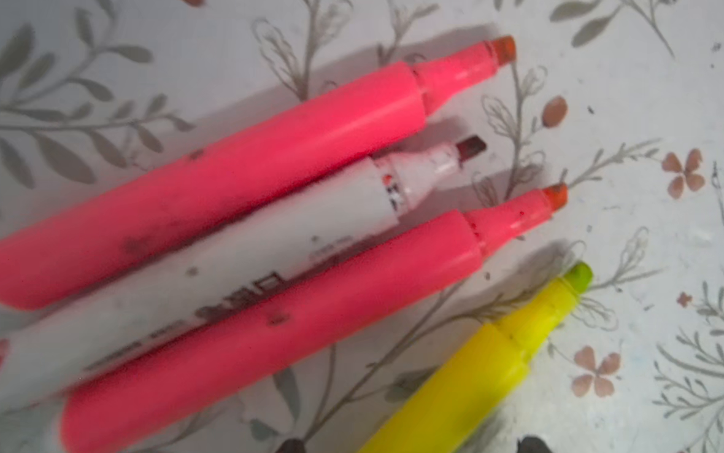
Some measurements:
distance camera the yellow pen seen at [437, 415]
Answer in mm. Digits only. -> 89
Report the depth value at the spot at [40, 9]. Answer in mm. Digits only. -> 102
At what distance from the camera does the spot at [397, 374] appear (mm)? Digits only. -> 104
How far apart, point to point, are the spot at [555, 258] and the yellow pen seen at [437, 415] (mm)? Digits only. -> 47
What's the distance to the spot at [273, 248] from the camera position (mm)? Digits only. -> 89
depth from camera for the spot at [7, 412]
Answer in mm. Digits only. -> 93
